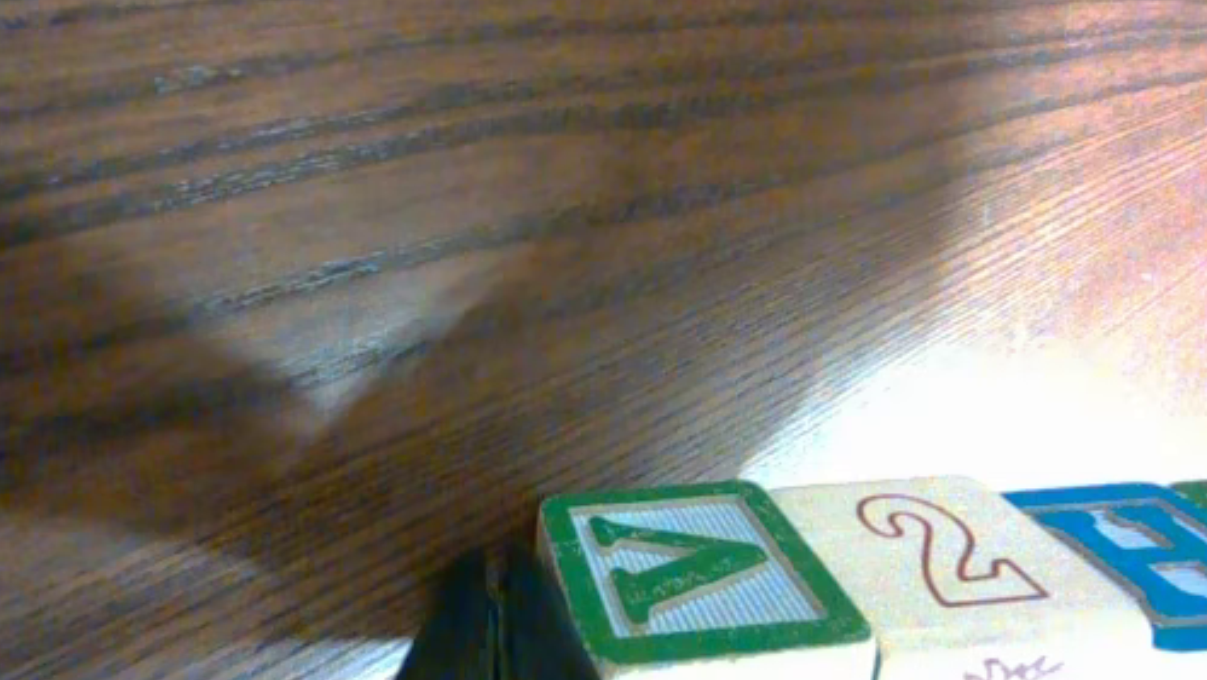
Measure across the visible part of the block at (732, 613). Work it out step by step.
Actual size ≈ 3.0 cm
Opposite edges: (572, 613), (859, 613)
Apparent size = 859 − 572 = 287 px
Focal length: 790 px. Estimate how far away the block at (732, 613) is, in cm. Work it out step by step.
Depth = focal length × actual size / apparent size = 790 × 3.0 / 287 = 8.3 cm
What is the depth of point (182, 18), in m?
0.061
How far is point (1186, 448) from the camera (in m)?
0.355
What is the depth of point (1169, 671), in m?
0.082
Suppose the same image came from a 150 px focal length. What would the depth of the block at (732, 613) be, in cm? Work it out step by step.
Depth = focal length × actual size / apparent size = 150 × 3.0 / 287 = 1.6 cm
